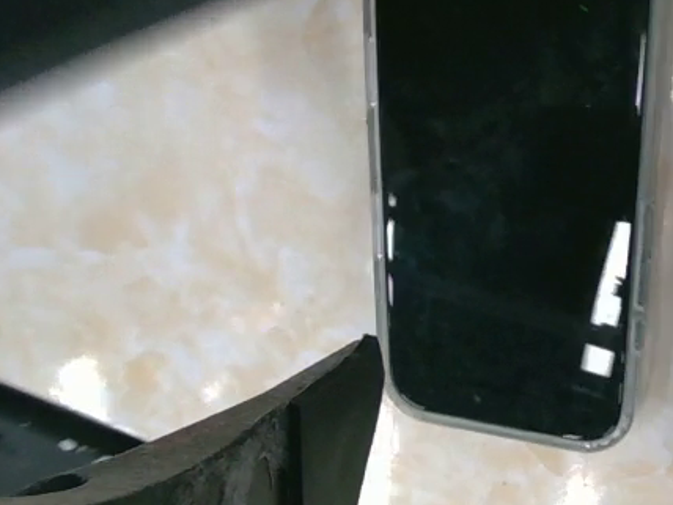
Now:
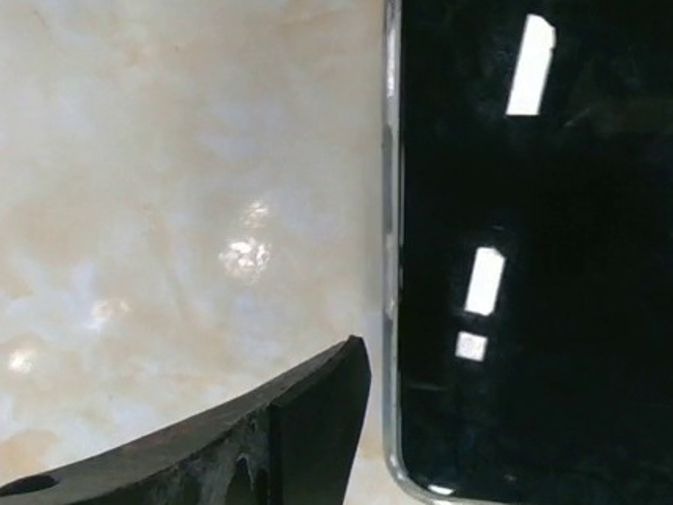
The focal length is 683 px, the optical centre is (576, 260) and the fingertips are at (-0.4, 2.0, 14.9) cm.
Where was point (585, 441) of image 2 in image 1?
[529, 365]
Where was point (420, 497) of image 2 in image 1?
[409, 413]
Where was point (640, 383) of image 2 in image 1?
[571, 317]
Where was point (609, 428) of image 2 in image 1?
[548, 355]
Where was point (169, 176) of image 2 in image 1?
[234, 154]
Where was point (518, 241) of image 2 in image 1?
[468, 196]
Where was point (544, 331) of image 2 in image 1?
[491, 270]
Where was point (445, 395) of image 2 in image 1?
[422, 325]
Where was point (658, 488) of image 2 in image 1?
[593, 412]
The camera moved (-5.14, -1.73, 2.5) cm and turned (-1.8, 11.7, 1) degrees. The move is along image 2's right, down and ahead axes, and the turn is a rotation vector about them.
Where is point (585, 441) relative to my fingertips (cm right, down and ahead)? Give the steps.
In image 1: (529, 365)
Lens distortion: small
Corrected for the turn = (529, 365) rotated by (1.8, -11.7, -1) degrees = (387, 348)
Disparity in x = 387 - 585 = -198 px
Pixels from centre = 387 - 576 = -189 px
Depth = (focal length * move right - pixels from centre * move ahead) / disparity = (683 * (-5.14) - (-189) * 2.5) / (-198) = (-3510.62 - (-472.5)) / (-198) = -3038.12 / (-198) = 15.3 cm
Right of the camera = (x - centre x) * depth / focal length = (585 - 576) * 15.3 / 683 = 0.2 cm
Down from the camera = (y - centre y) * depth / focal length = (441 - 260) * 15.3 / 683 = 4.1 cm
From the fingertips = (right, down, depth) - fingertips = (0.2, 4.1, 15.3) - (-0.4, 2.0, 14.9) = (0.6, 2.1, 0.4) cm
Between the fingers? maybe
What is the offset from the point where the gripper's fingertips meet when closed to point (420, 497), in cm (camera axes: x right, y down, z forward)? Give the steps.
In image 1: (409, 413)
Lens distortion: small
Corrected for the turn = (409, 413) rotated by (1.8, -11.7, -1) degrees = (256, 405)
Disparity in x = 256 - 420 = -164 px
Pixels from centre = 256 - 576 = -320 px
Depth = (focal length * move right - pixels from centre * move ahead) / disparity = (683 * (-5.14) - (-320) * 2.5) / (-164) = (-3510.62 - (-800)) / (-164) = -2710.62 / (-164) = 16.5 cm
Right of the camera = (x - centre x) * depth / focal length = (420 - 576) * 16.5 / 683 = -3.8 cm
Down from the camera = (y - centre y) * depth / focal length = (497 - 260) * 16.5 / 683 = 5.7 cm
From the fingertips = (right, down, depth) - fingertips = (-3.8, 5.7, 16.5) - (-0.4, 2.0, 14.9) = (-3.4, 3.7, 1.6) cm
Between the fingers? no
